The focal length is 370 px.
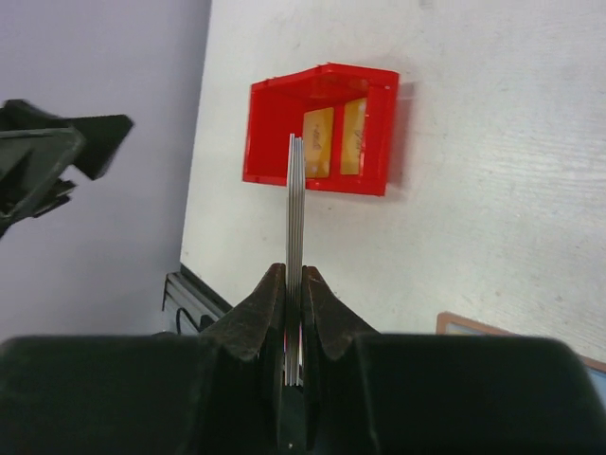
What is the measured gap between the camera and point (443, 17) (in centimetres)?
34.7

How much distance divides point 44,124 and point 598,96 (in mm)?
448

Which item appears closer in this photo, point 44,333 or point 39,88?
point 39,88

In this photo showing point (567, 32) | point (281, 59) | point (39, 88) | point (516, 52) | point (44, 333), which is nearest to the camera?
point (567, 32)

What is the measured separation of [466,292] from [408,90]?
0.672 feet

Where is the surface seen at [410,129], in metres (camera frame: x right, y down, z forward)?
(0.110, -0.097, 0.374)

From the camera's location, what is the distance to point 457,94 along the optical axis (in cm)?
33.6

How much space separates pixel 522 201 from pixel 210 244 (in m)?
0.529

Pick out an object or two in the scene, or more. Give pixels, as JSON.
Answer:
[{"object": "red plastic bin", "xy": [322, 180]}]

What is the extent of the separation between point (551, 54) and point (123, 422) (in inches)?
14.01

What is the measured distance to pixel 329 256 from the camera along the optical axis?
0.460 metres

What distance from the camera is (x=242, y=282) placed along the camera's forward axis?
23.96 inches

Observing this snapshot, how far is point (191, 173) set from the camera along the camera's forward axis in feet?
2.487

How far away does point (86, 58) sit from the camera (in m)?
0.642

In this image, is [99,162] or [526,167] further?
[99,162]

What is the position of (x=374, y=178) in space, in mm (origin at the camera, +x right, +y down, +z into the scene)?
(72, -47, 368)

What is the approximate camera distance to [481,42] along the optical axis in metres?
0.321

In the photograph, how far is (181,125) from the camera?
777 millimetres
